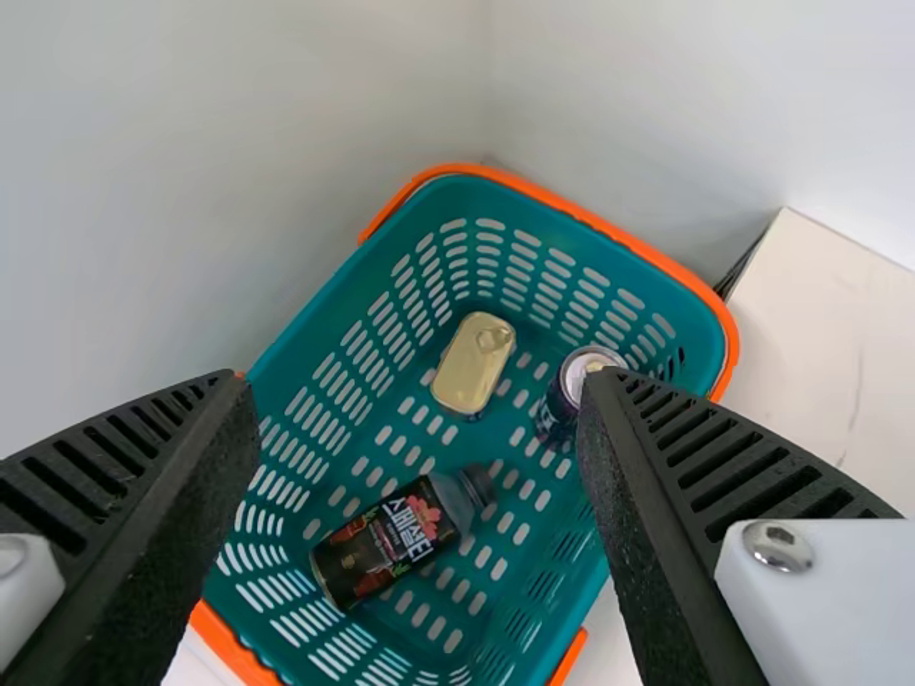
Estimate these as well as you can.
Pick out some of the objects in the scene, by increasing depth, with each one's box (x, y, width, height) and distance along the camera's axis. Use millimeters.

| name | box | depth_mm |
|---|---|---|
| plastic bottle | [309, 464, 186, 145] | 457 |
| teal plastic basket | [204, 166, 532, 520] | 499 |
| gold sardine tin | [430, 312, 85, 107] | 529 |

